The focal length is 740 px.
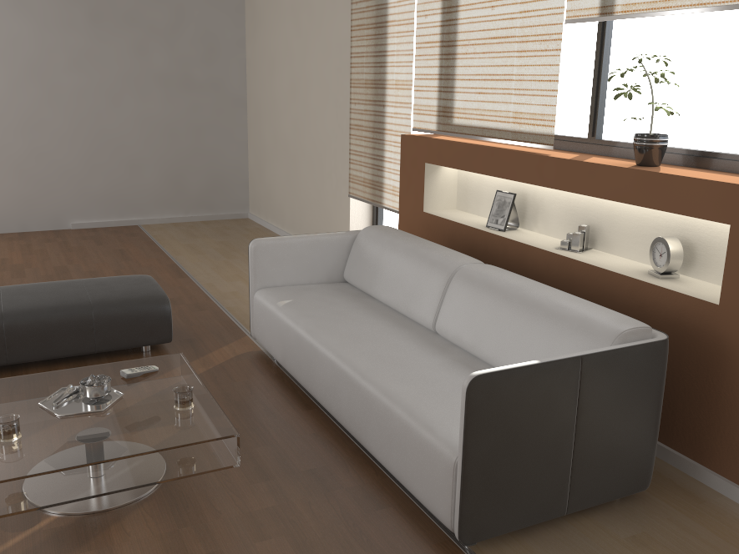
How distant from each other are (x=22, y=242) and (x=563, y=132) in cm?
527

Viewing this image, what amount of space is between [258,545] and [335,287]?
1.99 meters

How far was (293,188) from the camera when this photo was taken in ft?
23.4

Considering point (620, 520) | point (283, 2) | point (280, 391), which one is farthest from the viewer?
point (283, 2)

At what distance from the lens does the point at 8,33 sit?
700 cm

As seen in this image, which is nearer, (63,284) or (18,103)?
(63,284)

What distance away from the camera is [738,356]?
2789 mm

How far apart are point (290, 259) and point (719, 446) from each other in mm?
2429

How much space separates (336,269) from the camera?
444 cm

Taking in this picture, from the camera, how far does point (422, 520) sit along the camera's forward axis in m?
2.69

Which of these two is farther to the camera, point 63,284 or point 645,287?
point 63,284

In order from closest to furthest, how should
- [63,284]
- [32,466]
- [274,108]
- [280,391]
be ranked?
[32,466] < [280,391] < [63,284] < [274,108]

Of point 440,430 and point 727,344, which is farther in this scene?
point 727,344

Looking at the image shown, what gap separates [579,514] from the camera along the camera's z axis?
274cm

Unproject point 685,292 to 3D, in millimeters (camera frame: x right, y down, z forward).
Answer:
(1287, 63, 3007)

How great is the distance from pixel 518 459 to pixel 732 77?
1.87m

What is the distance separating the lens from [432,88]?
4.68 m

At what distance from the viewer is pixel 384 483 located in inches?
115

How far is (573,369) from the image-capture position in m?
2.48

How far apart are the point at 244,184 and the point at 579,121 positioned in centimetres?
512

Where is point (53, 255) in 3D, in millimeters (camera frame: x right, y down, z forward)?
(-2765, -187, 6513)

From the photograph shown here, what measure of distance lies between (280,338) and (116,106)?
4.75 m

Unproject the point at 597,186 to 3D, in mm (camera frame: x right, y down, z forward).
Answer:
(1039, -413, 3362)
